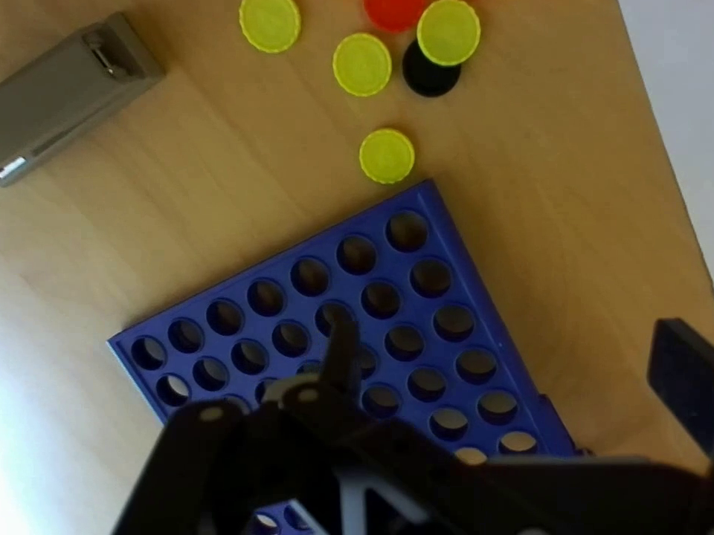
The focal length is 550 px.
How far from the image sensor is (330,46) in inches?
11.82

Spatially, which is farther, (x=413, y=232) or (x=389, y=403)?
(x=389, y=403)

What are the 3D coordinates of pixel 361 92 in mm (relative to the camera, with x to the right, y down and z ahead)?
(3, -97, 303)

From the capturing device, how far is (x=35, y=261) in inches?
16.00

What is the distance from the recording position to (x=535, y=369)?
0.36m

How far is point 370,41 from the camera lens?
0.957ft

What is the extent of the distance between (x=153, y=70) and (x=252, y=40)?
6.2 centimetres

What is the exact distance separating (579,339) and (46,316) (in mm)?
382

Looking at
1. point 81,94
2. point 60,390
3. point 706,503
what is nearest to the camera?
point 706,503

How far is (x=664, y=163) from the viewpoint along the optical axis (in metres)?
0.29

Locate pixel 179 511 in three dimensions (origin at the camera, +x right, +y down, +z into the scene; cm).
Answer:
(-2.6, 3.7, 8.5)

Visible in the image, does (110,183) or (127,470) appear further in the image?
(127,470)

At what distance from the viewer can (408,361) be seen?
0.35 metres

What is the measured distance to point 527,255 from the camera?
0.33m

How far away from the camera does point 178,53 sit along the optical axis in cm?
32.0

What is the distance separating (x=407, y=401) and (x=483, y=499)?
0.957 feet

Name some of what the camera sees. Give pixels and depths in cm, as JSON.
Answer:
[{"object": "yellow disc", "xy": [386, 155], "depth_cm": 31.3}, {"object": "black disc", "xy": [426, 76], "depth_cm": 29.0}]

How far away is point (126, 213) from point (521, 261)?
0.26 metres
